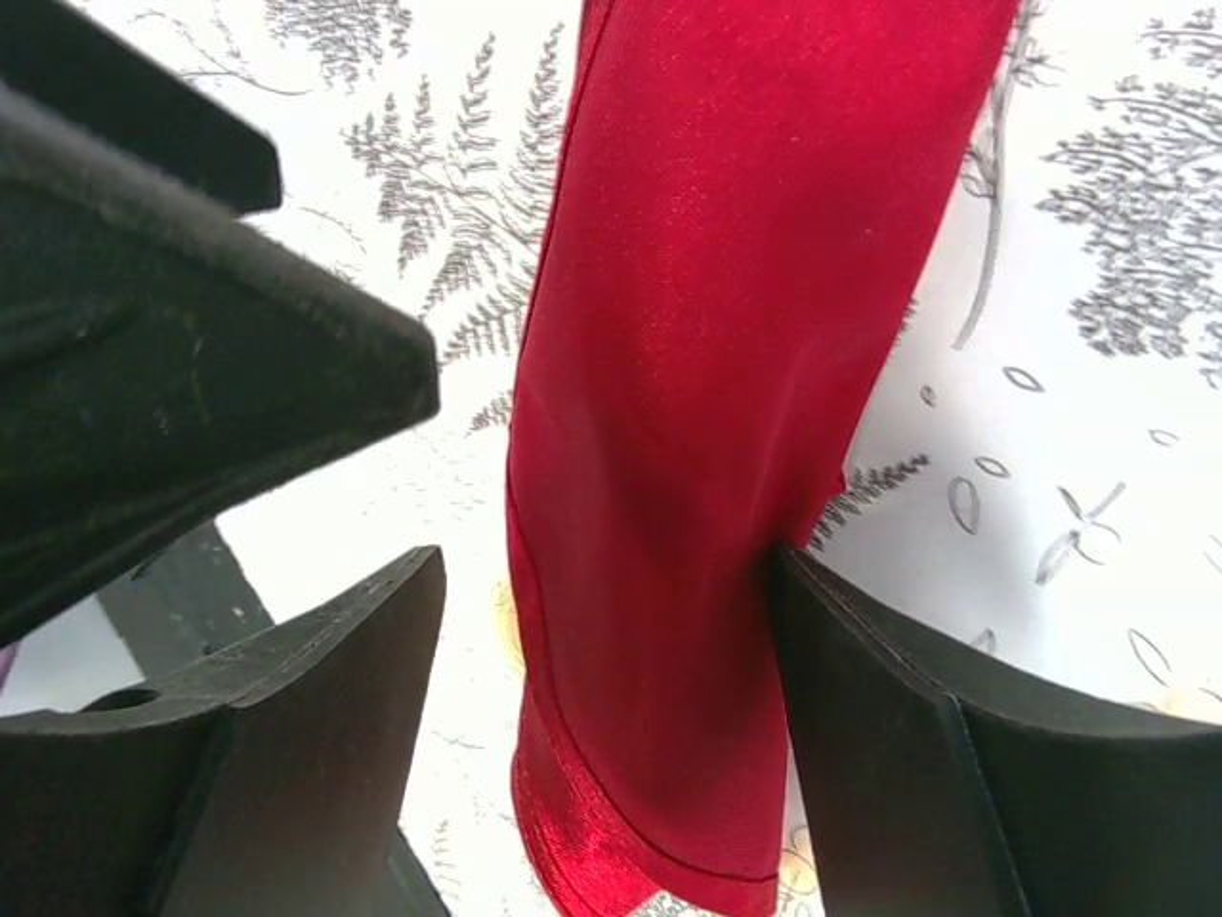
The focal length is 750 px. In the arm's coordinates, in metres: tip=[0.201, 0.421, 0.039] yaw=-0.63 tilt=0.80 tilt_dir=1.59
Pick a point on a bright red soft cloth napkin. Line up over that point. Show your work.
Bright red soft cloth napkin: at (766, 148)
Where the gripper would land: (604, 563)
Error right in the image ~ 0.033 m
Error up in the image ~ 0.074 m
Image right, in the arm's axes = (cos(yaw), sin(yaw)) = (cos(-0.63), sin(-0.63)) = (0.808, -0.589)
Image up, in the arm's axes = (-sin(yaw), cos(yaw)) = (0.589, 0.808)
Move = error right * image right + error up * image up = 0.033 * (0.808, -0.589) + 0.074 * (0.589, 0.808) = (0.070, 0.040) m
Target = tip + move = (0.201, 0.421) + (0.070, 0.040) = (0.271, 0.461) m
Distance to move = sqrt(0.070**2 + 0.040**2) = 0.081 m
Lined up before the move (within 0.02 m)? 0.081 >= 0.02, so no
